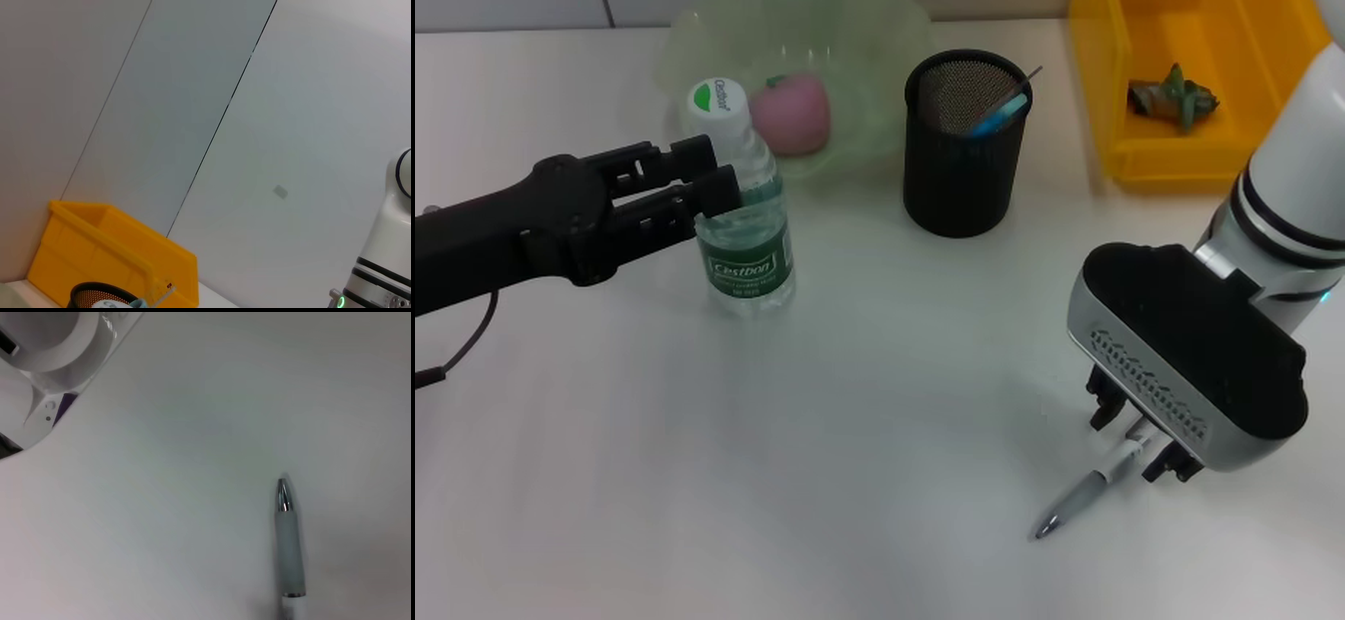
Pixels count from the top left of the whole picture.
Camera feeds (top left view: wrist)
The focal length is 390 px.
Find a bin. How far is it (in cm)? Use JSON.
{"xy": [109, 257], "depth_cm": 50.0}
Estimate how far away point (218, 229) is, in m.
0.902
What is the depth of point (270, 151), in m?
0.886
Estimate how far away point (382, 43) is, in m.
0.844
